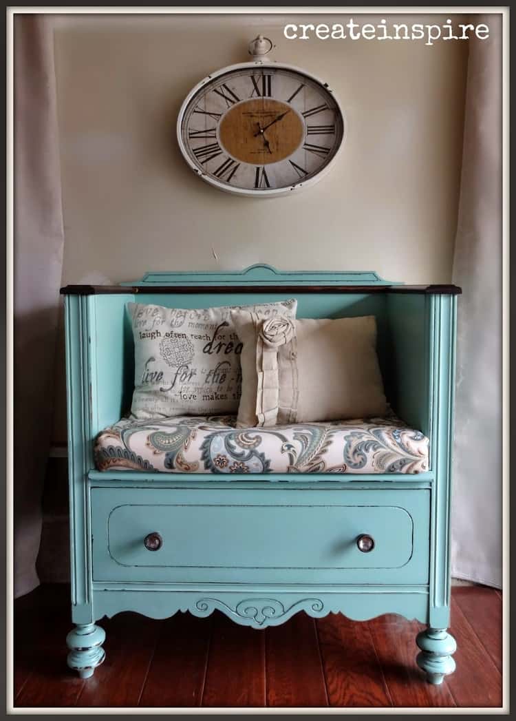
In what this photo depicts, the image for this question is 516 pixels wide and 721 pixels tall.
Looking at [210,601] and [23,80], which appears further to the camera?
[23,80]

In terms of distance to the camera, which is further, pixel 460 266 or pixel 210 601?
pixel 460 266

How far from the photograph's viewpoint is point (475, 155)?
1.84m

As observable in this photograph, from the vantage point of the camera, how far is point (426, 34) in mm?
1902

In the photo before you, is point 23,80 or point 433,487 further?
point 23,80

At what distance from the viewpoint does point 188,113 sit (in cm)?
190

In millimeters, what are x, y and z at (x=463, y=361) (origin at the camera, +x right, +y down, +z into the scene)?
(614, 4, 1861)

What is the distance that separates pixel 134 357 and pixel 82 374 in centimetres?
32

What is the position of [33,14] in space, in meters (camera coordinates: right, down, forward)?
(-0.67, -1.03, 1.85)

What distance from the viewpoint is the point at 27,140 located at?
188 cm

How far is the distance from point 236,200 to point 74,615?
1.26m

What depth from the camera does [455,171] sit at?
76.3 inches

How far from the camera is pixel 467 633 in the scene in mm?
1659

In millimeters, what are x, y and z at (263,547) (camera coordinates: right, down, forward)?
(13, 428, 1431)

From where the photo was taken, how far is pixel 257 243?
196cm

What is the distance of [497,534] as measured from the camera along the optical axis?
188 centimetres

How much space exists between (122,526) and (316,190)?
115cm

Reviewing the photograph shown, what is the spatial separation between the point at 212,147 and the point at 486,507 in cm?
138

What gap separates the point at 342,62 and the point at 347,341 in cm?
90

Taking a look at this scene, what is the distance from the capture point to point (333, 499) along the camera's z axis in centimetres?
142

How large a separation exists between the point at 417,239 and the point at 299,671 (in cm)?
128
